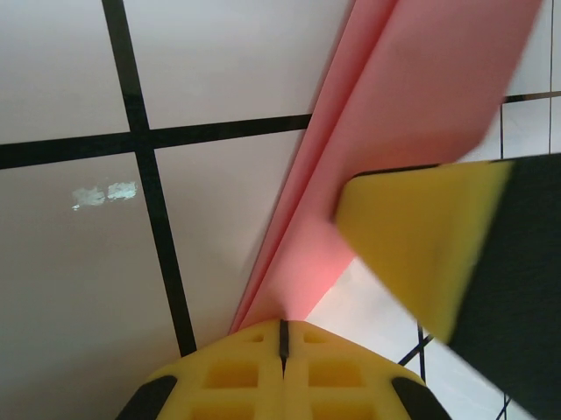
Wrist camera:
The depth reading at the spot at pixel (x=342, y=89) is 0.11 meters.
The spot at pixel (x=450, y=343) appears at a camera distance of 0.06 meters.
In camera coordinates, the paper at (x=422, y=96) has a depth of 0.13 meters.
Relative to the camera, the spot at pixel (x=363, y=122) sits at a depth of 0.11 meters.
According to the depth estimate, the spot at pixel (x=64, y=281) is 0.06 meters from the camera.
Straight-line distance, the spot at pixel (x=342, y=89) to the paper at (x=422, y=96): 0.04 meters.
